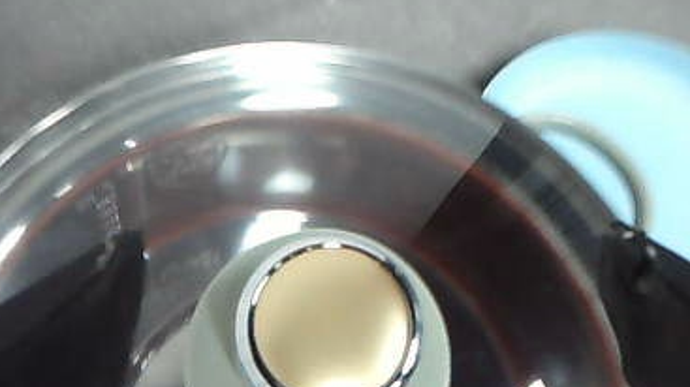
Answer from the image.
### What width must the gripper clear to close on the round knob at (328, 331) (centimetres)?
Around 3.9 cm across.

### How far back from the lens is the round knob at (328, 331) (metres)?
The depth is 0.206 m.

